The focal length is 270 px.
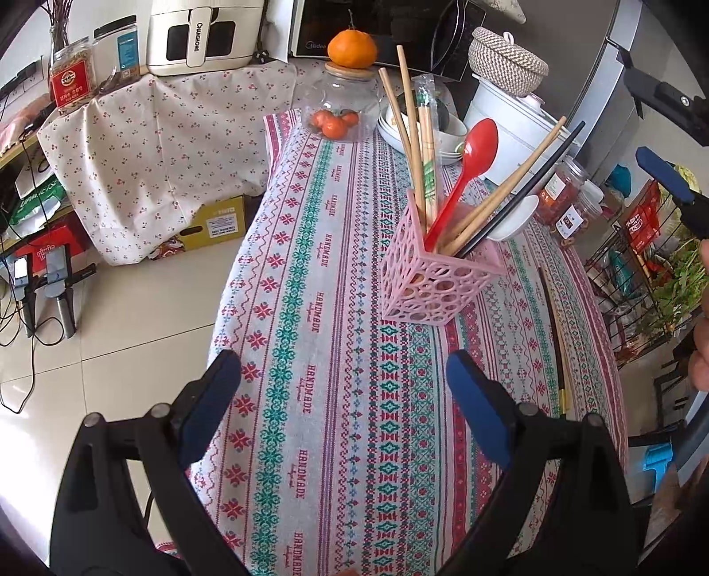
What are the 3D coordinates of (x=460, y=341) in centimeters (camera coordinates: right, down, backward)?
(11.8, 6.3, -25.0)

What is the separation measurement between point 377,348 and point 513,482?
19.2 centimetres

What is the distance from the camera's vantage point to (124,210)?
0.403 meters

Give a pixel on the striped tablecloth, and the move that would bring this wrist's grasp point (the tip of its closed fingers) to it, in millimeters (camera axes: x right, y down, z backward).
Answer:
(319, 310), offset (-20, -6, -112)

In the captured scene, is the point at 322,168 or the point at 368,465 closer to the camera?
the point at 368,465

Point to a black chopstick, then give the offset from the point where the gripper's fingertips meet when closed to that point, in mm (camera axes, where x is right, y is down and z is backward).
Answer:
(534, 179), offset (145, -110, -27)

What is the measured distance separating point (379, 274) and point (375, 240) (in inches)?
1.80

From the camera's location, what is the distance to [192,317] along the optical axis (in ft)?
1.698

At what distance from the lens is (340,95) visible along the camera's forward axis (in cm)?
35.7

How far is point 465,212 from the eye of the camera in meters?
0.216

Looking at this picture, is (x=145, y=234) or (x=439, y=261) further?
(x=145, y=234)

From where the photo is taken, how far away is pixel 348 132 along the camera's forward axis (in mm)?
431

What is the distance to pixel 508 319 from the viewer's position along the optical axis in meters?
0.279

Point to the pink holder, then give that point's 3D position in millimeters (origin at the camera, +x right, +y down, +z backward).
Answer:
(437, 284), at (72, 4, -199)

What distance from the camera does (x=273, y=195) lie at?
12.35 inches

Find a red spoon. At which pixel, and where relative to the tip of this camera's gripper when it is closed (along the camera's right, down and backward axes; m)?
(470, 160), offset (0.089, -0.117, -0.030)

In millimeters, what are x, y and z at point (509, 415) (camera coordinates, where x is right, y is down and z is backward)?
(52, 43, -65)

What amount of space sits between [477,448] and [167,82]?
0.696m

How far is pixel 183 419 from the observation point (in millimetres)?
63

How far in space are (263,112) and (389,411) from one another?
57.0cm
